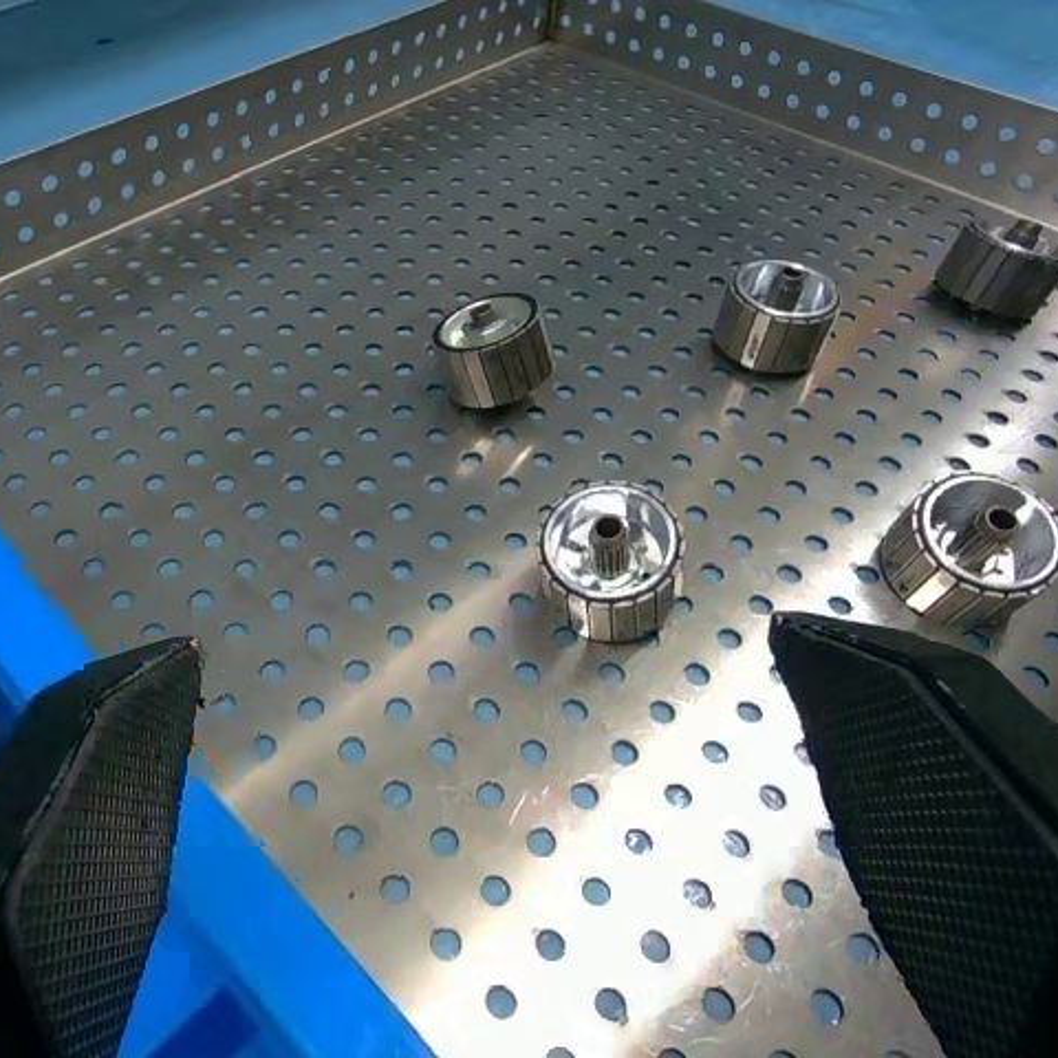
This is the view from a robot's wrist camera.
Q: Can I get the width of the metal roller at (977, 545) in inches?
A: 1.7 inches
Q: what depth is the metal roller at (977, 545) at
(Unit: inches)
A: 9.0 inches
